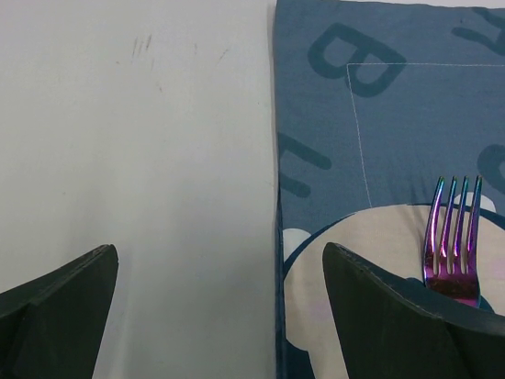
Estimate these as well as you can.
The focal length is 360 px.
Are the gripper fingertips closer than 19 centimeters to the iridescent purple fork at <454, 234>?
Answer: Yes
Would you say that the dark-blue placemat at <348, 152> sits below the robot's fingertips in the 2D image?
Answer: No
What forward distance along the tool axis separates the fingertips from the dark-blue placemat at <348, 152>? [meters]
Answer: About 0.076 meters
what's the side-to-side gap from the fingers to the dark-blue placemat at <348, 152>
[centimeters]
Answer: Right 7.4 centimeters
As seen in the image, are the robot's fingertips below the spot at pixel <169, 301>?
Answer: No
